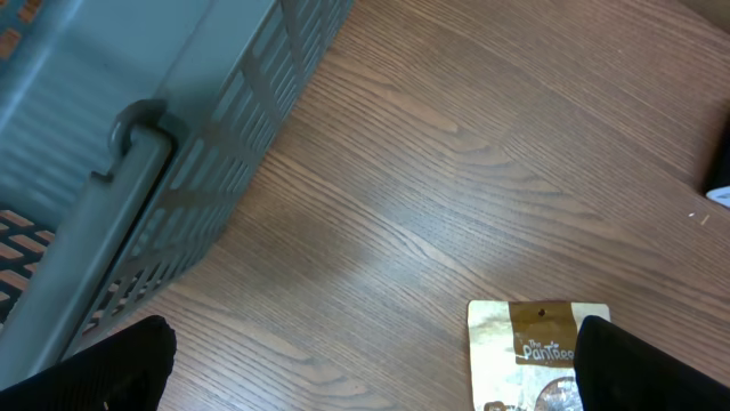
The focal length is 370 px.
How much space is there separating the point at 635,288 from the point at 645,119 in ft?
0.615

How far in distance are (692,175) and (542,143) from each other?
0.587ft

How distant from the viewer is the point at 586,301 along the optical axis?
40.0 centimetres

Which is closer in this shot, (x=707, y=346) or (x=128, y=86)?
(x=128, y=86)

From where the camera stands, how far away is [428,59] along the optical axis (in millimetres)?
392

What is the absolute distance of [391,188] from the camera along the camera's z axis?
0.387 metres

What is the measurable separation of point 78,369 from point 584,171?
0.448 meters

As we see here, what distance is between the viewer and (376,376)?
1.257 feet

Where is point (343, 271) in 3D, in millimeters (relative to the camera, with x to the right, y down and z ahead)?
(-24, 66, 382)

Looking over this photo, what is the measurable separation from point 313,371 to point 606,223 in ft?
1.156

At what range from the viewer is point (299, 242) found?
37.9cm

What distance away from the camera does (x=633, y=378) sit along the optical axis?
75 mm

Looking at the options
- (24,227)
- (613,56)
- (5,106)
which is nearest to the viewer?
(24,227)

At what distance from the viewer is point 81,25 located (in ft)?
1.122

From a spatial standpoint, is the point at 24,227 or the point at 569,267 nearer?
the point at 24,227

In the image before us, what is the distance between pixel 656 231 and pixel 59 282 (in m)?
0.508

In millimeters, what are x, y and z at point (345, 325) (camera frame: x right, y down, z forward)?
(-23, 122, 382)

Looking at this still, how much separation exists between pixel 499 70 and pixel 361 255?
24.7 centimetres

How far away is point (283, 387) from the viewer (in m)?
0.377

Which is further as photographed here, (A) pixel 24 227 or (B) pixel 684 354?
(B) pixel 684 354

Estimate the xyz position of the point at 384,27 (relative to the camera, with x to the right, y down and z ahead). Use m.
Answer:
(0.019, -0.189, 0.389)

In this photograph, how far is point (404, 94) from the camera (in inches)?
15.35

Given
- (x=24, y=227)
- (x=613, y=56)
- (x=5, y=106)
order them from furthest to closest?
(x=613, y=56), (x=5, y=106), (x=24, y=227)
